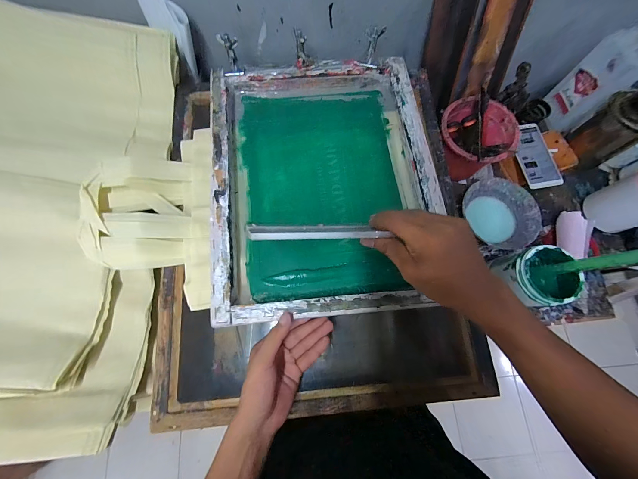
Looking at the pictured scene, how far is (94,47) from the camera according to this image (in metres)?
0.473

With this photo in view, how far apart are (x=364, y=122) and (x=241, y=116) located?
227mm

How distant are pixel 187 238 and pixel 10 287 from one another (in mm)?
287

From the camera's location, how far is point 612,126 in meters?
0.573

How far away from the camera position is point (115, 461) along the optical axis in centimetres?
118.7

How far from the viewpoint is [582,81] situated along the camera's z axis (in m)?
0.599

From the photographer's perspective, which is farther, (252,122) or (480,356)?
(252,122)

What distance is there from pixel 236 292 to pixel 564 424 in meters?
0.399

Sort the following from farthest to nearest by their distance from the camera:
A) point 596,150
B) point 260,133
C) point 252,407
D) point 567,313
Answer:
point 596,150 > point 567,313 > point 260,133 > point 252,407

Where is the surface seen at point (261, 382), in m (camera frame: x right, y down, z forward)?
(-0.069, 0.170, 0.320)

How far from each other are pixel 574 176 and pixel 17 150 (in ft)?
3.681

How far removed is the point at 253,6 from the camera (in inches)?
20.40

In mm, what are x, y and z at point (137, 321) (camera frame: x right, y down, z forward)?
(-298, 135, 444)

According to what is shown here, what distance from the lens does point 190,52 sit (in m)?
0.541

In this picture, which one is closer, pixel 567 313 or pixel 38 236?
pixel 38 236

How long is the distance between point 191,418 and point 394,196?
45.6 centimetres

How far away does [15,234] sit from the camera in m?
0.435

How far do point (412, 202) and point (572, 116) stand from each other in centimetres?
52.5

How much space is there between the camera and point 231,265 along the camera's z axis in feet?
1.263

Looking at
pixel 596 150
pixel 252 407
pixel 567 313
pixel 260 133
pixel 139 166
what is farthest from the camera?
pixel 596 150

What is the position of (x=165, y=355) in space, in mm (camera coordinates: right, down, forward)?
(-229, 173, 404)

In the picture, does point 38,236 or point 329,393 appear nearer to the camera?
point 329,393

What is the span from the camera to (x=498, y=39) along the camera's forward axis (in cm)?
54.8
